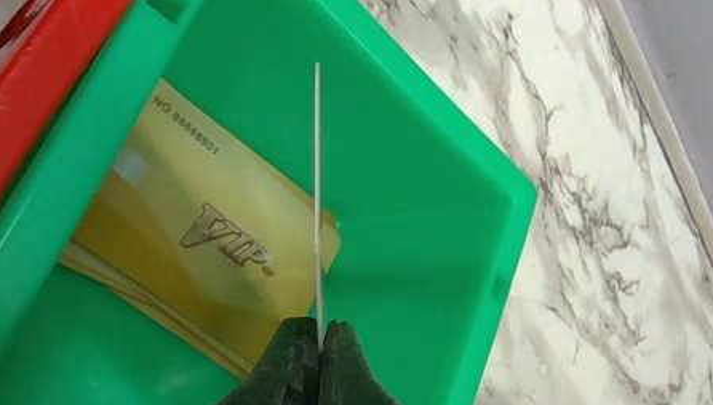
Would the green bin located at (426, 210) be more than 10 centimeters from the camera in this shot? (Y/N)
Y
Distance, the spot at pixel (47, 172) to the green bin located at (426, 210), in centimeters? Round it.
It's about 13 centimeters.
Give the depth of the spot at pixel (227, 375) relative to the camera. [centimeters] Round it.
21 centimeters, roughly.
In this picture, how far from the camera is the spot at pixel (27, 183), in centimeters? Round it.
Estimated at 11 centimeters.
